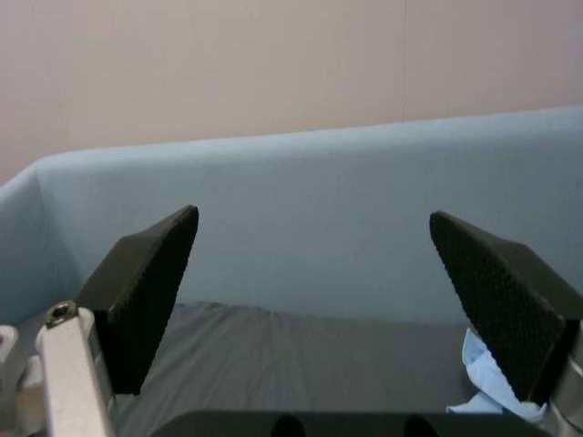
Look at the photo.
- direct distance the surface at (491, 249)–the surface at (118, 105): 73.1 cm
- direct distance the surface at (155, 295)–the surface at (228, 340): 41.9 cm
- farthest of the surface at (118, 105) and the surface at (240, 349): the surface at (118, 105)
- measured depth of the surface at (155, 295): 9.1 cm
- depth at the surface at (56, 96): 67.7 cm
